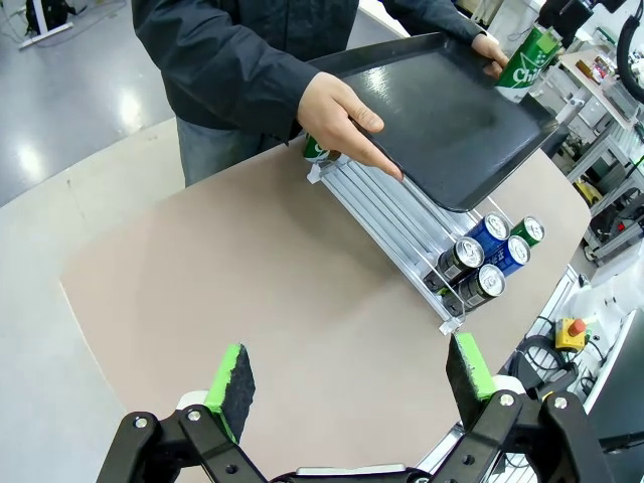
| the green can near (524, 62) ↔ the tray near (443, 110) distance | 15.2 centimetres |
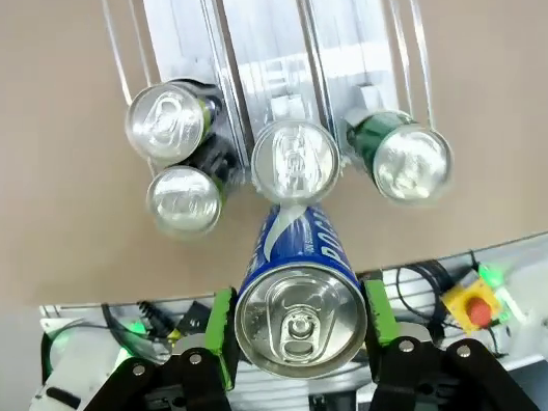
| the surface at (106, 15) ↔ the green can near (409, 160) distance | 30.9 centimetres |
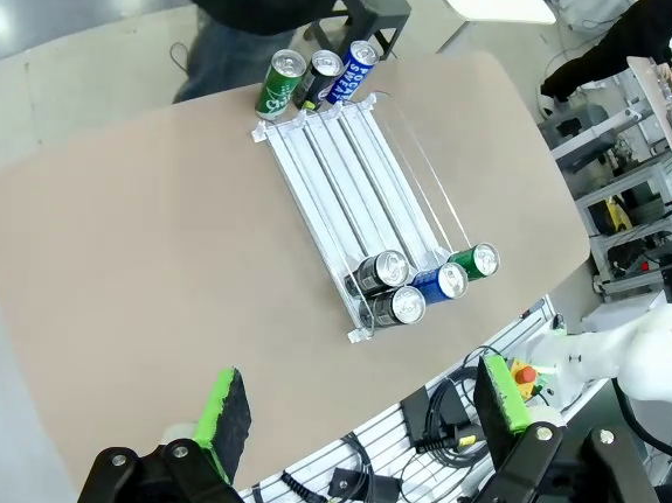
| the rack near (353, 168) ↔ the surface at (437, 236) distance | 19.9 centimetres |
